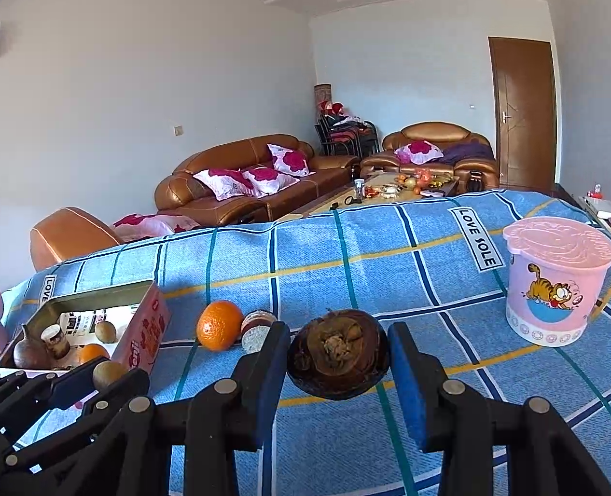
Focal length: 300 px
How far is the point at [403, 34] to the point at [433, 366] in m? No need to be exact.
4.5 meters
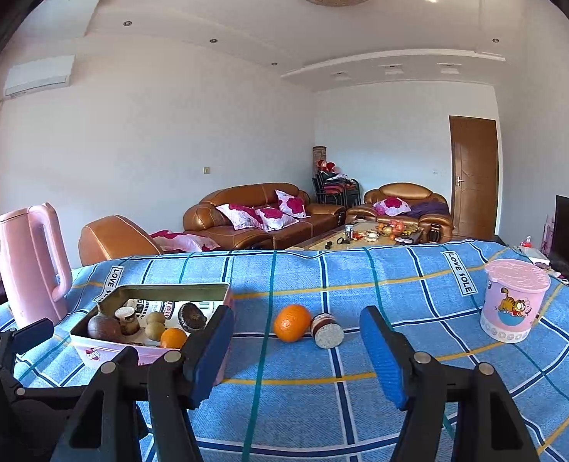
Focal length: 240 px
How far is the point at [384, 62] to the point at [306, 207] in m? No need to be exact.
2.7 meters
